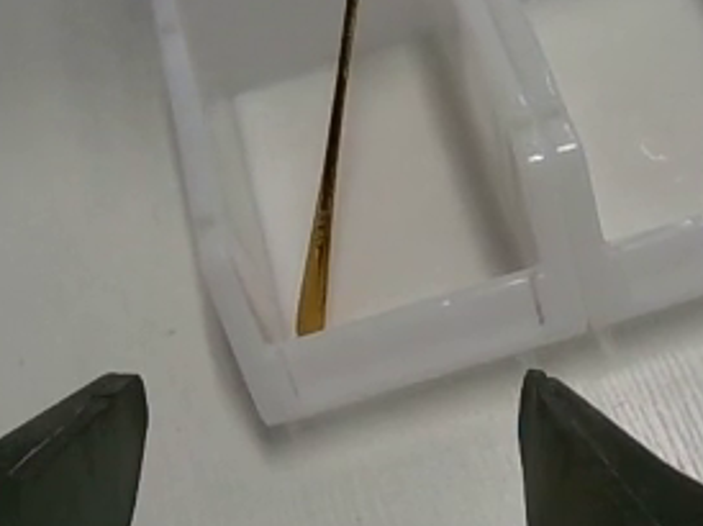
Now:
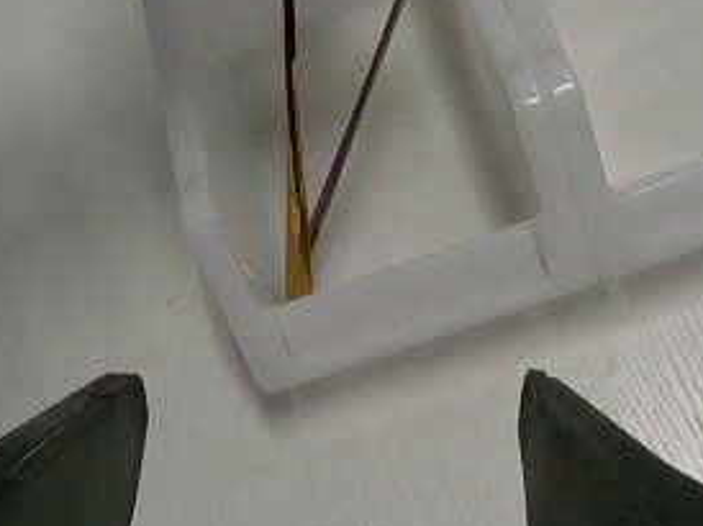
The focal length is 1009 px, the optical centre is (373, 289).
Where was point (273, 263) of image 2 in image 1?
[278, 299]
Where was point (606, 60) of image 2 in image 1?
[599, 117]
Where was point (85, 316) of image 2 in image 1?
[87, 344]
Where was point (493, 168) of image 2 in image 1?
[489, 215]
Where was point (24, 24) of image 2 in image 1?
[30, 52]
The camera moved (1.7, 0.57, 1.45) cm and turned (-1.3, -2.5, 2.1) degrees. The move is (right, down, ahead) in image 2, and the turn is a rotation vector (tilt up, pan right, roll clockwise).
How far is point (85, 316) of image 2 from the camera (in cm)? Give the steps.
In image 1: (87, 344)
Lens distortion: small
With the camera's turn undone = (87, 344) rotated by (1.3, 2.5, -2.1) degrees = (136, 330)
Disparity in x = 136 - 85 = 51 px
Pixels from centre = 136 - 373 = -237 px
Depth = (focal length · move right - pixels from centre · move ahead) / disparity = (1009 · 1.7 - (-237) · 1.45) / 51 = (1715.3 - (-343.65)) / 51 = 2058.95 / 51 = 40.4 cm
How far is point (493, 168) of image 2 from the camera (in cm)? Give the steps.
In image 1: (489, 215)
Lens distortion: small
With the camera's turn undone = (489, 215) rotated by (1.3, 2.5, -2.1) degrees = (531, 186)
Disparity in x = 531 - 493 = 38 px
Pixels from centre = 531 - 373 = 158 px
Depth = (focal length · move right - pixels from centre · move ahead) / disparity = (1009 · 1.7 - 158 · 1.45) / 38 = (1715.3 - 229.1) / 38 = 1486.2 / 38 = 39.1 cm
